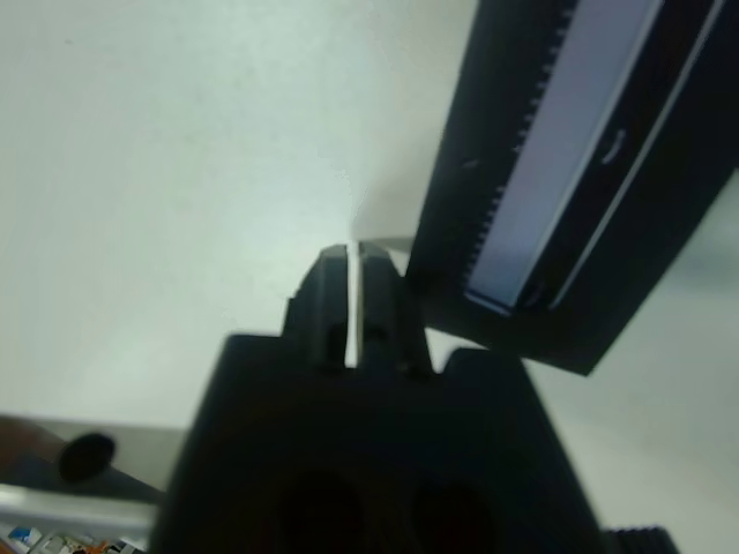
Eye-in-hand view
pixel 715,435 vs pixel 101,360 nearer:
pixel 715,435
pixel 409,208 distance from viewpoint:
11.2 centimeters
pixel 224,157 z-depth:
12.7 centimeters
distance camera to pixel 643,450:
12.4 centimeters
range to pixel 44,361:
28.0 centimeters
